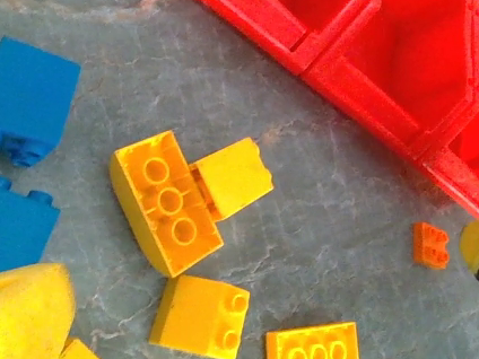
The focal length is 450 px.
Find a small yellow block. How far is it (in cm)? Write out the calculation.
Pixel: (200, 316)
Edge pixels: (160, 307), (242, 326)
Span in the image = √((242 − 160)² + (326 − 307)²) = 84 px
Physical span ≈ 4.0 cm
Depth = focal length × physical span / span in the image = 450 × 4.0 / 84 = 21.4 cm
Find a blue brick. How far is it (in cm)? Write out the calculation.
Pixel: (19, 115)
Edge pixels: (6, 152), (43, 51)
Span in the image = √((43 − 6)² + (152 − 51)²) = 108 px
Physical span ≈ 4.4 cm
Depth = focal length × physical span / span in the image = 450 × 4.4 / 108 = 18.3 cm
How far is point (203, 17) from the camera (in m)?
0.291
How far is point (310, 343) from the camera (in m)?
0.254
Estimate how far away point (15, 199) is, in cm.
16.3
